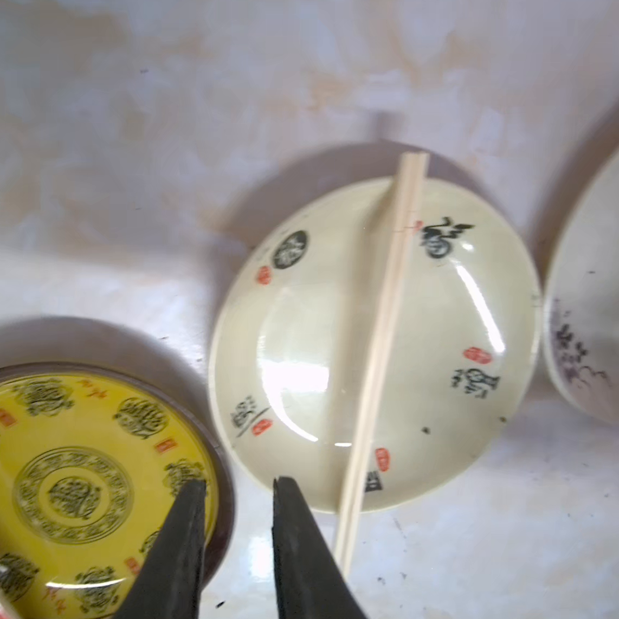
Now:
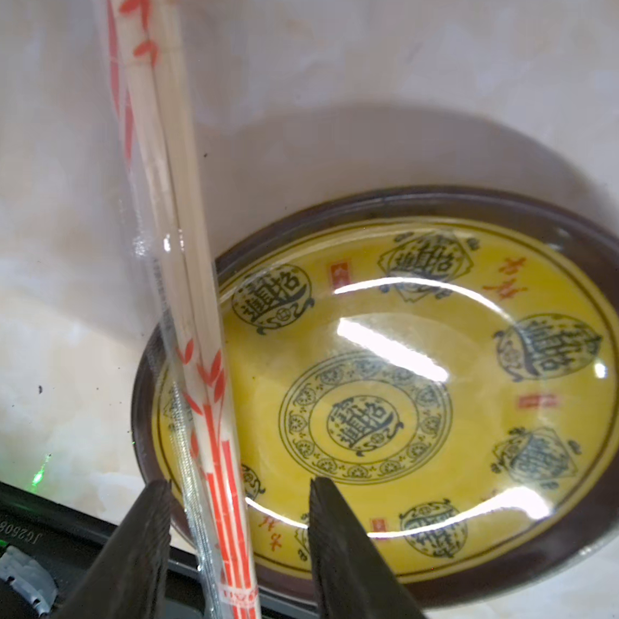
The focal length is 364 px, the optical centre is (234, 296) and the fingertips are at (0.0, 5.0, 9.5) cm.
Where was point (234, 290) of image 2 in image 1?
out of view
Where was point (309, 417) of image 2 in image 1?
[37, 505]
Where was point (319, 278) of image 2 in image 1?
out of view
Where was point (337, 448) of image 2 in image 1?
[69, 519]
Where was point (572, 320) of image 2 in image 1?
[140, 398]
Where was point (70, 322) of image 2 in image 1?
out of view
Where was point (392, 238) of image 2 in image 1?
[10, 391]
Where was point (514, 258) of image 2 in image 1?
[81, 380]
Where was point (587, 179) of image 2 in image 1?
[111, 323]
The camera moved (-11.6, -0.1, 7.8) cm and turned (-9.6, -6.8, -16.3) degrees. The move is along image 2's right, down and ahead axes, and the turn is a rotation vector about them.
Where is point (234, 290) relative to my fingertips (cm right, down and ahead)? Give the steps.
Match in image 1: out of view, so can't triangulate
Depth ≈ 9.5 cm
Right of the camera = (x - centre x) * depth / focal length = (234 - 234) * 9.5 / 364 = 0.0 cm
Down from the camera = (y - centre y) * depth / focal length = (290 - 296) * 9.5 / 364 = -0.2 cm
Offset = (right, down, depth) - fingertips = (0.0, -0.2, 9.5) - (0.0, 5.0, 9.5) = (0.0, -5.2, 0.0) cm
Is that point where the fingertips would close? no
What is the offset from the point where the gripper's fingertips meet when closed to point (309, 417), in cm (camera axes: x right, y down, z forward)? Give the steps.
Match in image 1: (37, 505)
Lens distortion: small
Without the rotation = (37, 505) rotated by (9.6, 6.8, 16.3) degrees = (64, 373)
Parallax in x = 64 - 309 = -245 px
Pixels from centre = 64 - 234 = -170 px
Depth = (focal length * move right - pixels from centre * move ahead) / parallax = (364 * (-11.6) - (-170) * 7.8) / (-245) = (-4222.4 - (-1326)) / (-245) = -2896.4 / (-245) = 11.8 cm
Right of the camera ≈ 2.4 cm
Down from the camera ≈ 3.7 cm
Offset = (right, down, depth) - fingertips = (2.4, 3.7, 11.8) - (0.0, 5.0, 9.5) = (2.4, -1.3, 2.3) cm
Is that point where the fingertips would close? no
